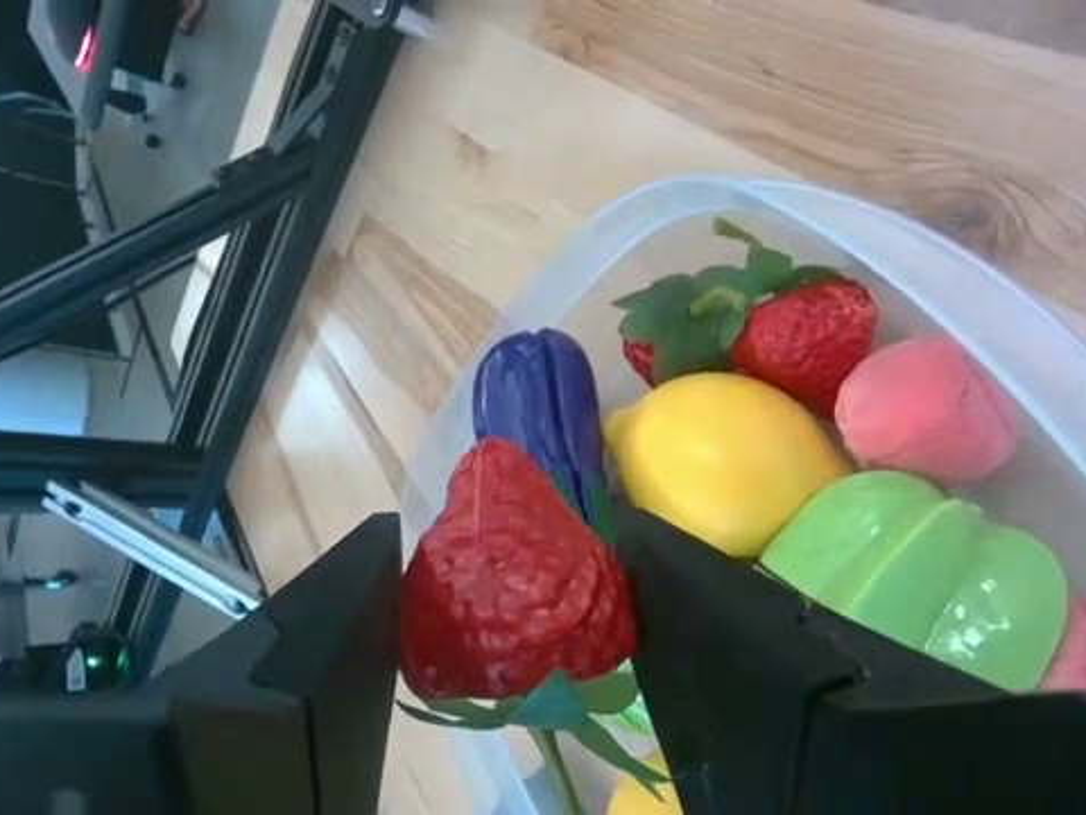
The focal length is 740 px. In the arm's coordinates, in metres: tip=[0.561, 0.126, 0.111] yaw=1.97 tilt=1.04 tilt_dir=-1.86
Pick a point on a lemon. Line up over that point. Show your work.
Lemon: at (725, 460)
Where the gripper would land: (511, 537)
Gap right in the picture ≈ -0.007 m (measured parallel to the ground, though from here the point appears right of the landing spot)
Gap up in the picture ≈ 0.019 m
Picture right, in the arm's axes = (cos(yaw), sin(yaw)) = (cos(1.97), sin(1.97)) = (-0.389, 0.921)
Picture up, in the arm's axes = (-sin(yaw), cos(yaw)) = (-0.921, -0.389)
Move = gap right * picture right + gap up * picture up = -0.007 * (-0.389, 0.921) + 0.019 * (-0.921, -0.389) = (-0.015, -0.014) m
Goal = tip + move = (0.561, 0.126) + (-0.015, -0.014) = (0.546, 0.112) m
Length of the move = sqrt((-0.015)^2 + (-0.014)^2) = 0.021 m
Already lined up (within 0.02 m)? 0.021 >= 0.02, so no
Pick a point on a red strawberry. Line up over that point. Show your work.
Red strawberry: at (503, 576)
Where the gripper would land: (511, 537)
Gap right in the picture ≈ 0.010 m
Gap up in the picture ≈ -0.005 m
Picture right, in the arm's axes = (cos(yaw), sin(yaw)) = (cos(1.97), sin(1.97)) = (-0.389, 0.921)
Picture up, in the arm's axes = (-sin(yaw), cos(yaw)) = (-0.921, -0.389)
Move = gap right * picture right + gap up * picture up = 0.010 * (-0.389, 0.921) + (-0.005) * (-0.921, -0.389) = (0.001, 0.011) m
Goal = tip + move = (0.561, 0.126) + (0.001, 0.011) = (0.562, 0.137) m
Length of the move = sqrt(0.001^2 + 0.011^2) = 0.011 m
Already lined up (within 0.02 m)? 0.011 < 0.02, so yes
